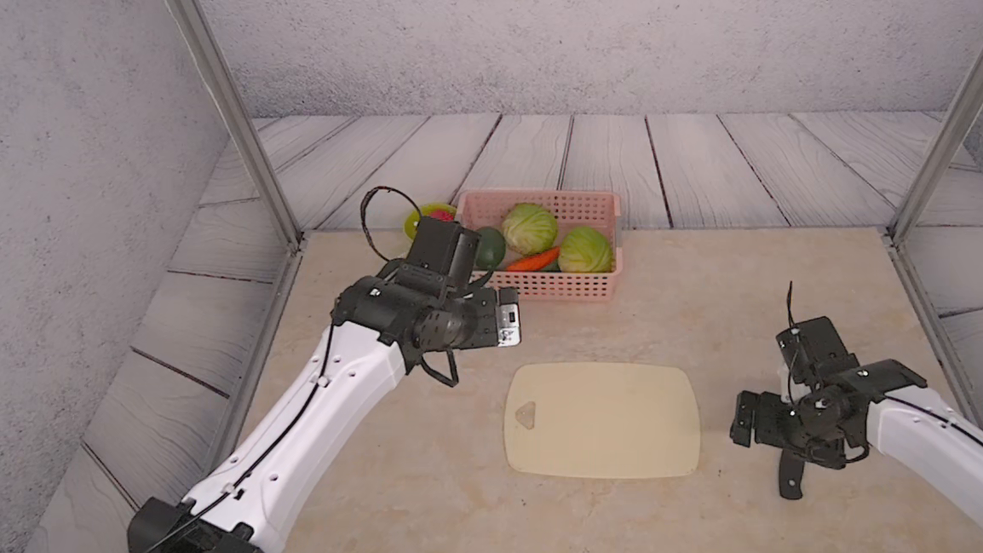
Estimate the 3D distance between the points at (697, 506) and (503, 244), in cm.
55.4
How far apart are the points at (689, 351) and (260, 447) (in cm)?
73.5
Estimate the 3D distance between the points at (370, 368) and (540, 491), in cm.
47.5
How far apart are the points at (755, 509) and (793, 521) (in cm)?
5.1
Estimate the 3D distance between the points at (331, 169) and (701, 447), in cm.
79.7
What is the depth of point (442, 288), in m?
0.60
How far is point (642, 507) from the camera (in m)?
0.89
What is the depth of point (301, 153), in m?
1.14
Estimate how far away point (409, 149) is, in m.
1.13
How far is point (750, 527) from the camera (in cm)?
87.7
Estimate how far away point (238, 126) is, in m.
1.06
